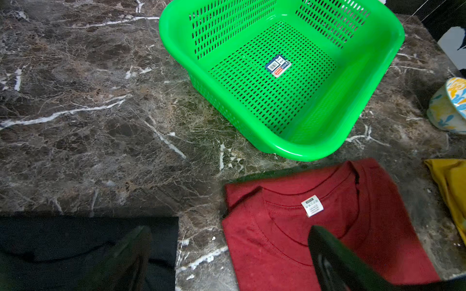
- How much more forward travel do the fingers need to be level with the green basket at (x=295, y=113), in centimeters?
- about 22.5 cm
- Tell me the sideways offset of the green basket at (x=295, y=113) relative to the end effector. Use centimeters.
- 12.0 cm right
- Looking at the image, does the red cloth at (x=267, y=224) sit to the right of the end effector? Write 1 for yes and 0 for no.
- 1
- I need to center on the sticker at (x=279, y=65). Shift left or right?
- right
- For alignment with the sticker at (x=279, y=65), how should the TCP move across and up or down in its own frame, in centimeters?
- 10.2 cm right, 6.8 cm up
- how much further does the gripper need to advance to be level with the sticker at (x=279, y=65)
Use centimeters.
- about 30.2 cm
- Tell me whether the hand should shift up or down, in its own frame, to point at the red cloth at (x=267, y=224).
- down
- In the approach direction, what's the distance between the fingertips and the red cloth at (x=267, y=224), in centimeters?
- about 8.0 cm
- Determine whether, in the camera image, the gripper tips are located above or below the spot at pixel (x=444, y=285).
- above
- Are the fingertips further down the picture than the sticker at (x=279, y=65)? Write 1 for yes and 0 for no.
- 1
